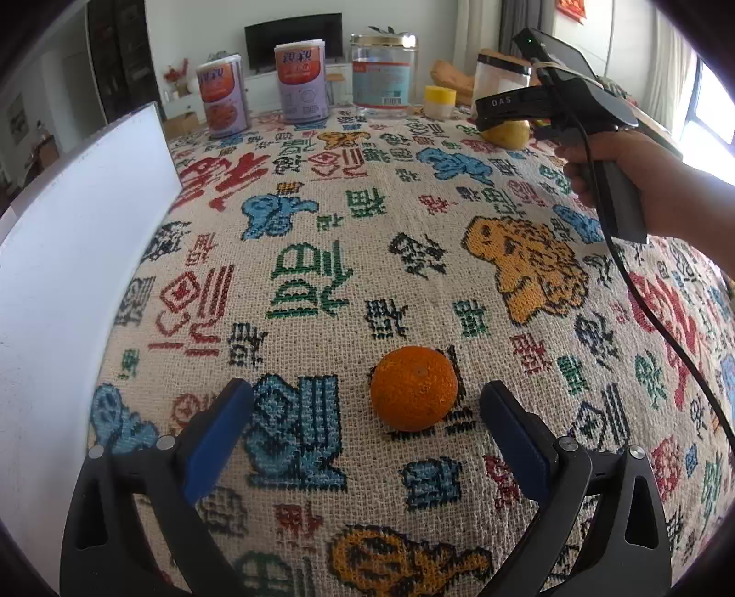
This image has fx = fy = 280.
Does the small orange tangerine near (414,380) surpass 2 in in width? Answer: No.
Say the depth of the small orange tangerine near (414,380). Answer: 93 mm.
